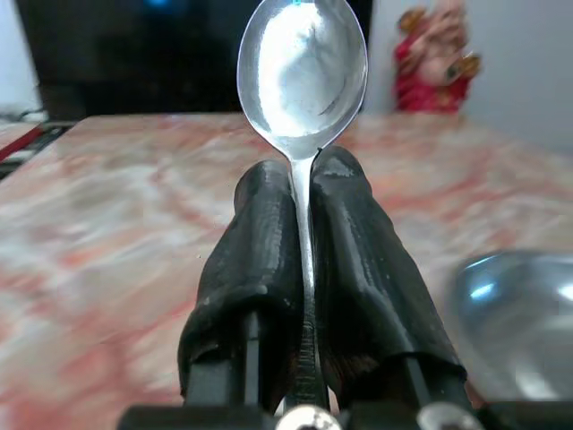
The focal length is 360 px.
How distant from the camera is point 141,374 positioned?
0.225m

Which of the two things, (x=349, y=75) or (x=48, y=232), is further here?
(x=48, y=232)

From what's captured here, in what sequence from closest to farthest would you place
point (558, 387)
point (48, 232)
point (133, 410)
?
point (133, 410), point (558, 387), point (48, 232)

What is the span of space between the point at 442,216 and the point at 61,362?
38.2 centimetres

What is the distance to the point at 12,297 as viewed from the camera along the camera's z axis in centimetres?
28.6

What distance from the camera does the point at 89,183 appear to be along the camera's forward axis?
0.495 m

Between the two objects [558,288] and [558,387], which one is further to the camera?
[558,288]

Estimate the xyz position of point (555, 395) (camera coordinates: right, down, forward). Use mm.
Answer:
(146, 101, 196)

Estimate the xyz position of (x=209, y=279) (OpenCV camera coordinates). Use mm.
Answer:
(-15, 13, 70)

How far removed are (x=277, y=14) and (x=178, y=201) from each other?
0.360 m

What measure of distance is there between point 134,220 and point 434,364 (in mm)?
388

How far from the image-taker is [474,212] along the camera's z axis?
1.388 feet

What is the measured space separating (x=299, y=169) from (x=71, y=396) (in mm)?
211

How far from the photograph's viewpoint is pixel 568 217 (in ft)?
1.370

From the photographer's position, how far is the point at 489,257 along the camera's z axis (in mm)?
309

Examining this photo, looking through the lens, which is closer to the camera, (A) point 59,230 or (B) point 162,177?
(A) point 59,230

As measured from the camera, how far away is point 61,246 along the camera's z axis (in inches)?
13.88

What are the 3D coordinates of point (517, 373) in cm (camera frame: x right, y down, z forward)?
(13.3, 9.4, 20.9)

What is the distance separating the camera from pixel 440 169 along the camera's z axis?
552 millimetres

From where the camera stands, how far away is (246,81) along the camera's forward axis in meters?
0.116

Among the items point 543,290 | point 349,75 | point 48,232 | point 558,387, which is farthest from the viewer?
point 48,232

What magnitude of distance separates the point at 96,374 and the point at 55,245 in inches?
7.17

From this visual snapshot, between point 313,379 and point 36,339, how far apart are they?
257mm
